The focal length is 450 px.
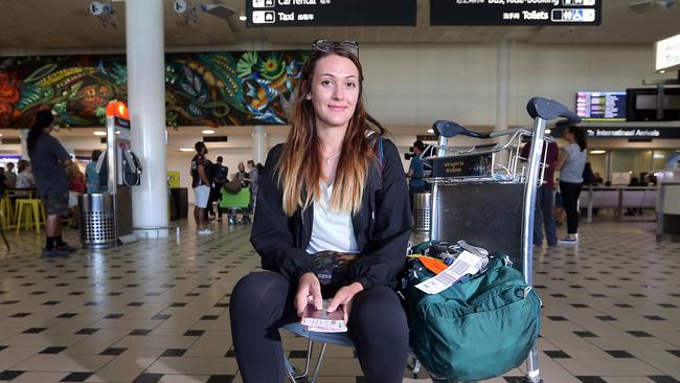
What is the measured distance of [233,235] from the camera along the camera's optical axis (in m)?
8.01

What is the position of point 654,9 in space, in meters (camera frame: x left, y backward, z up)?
(-6.88, -9.95, 3.97)

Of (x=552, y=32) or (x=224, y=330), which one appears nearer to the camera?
(x=224, y=330)

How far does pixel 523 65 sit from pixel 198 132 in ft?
37.7

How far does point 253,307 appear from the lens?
1233mm

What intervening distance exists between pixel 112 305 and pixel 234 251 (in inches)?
107

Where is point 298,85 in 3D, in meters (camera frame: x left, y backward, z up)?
(0.14, -1.59, 0.37)

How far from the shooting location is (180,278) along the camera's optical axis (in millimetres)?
4426

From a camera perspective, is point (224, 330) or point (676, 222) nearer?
point (224, 330)

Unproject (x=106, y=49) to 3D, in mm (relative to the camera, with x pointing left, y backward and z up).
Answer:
(7264, -14117, 4404)

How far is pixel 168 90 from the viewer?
1380 cm

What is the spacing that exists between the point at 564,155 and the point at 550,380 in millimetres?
5375

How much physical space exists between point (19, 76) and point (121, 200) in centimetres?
1036

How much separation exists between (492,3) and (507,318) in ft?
18.4

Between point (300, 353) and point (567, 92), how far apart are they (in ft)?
48.1

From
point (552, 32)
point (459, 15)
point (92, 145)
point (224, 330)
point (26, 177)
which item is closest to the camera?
point (224, 330)

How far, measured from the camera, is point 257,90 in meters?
13.8

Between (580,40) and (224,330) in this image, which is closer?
(224,330)

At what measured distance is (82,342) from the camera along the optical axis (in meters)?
2.65

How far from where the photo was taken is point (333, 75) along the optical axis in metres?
1.47

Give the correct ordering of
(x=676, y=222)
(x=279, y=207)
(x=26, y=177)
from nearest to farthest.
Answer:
(x=279, y=207)
(x=676, y=222)
(x=26, y=177)

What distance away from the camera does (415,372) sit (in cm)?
215

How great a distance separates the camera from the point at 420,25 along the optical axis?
40.7 ft
